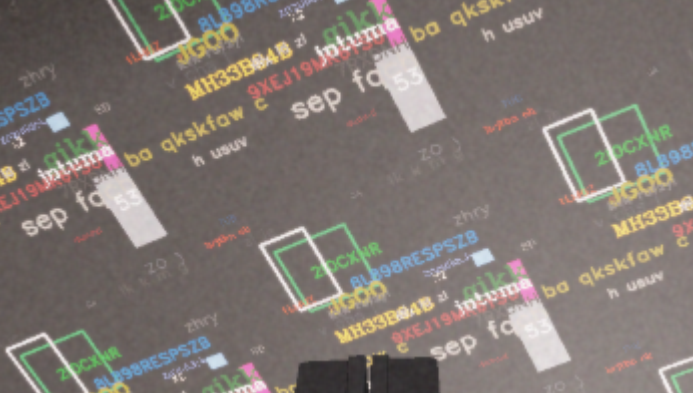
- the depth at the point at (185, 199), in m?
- approx. 0.937 m
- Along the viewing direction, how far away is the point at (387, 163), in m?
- approx. 0.909 m
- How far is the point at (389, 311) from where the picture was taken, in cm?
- approx. 97.1 cm
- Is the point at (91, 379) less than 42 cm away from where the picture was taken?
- no
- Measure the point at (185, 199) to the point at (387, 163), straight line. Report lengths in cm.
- approx. 15.5 cm
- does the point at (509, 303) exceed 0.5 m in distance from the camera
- yes
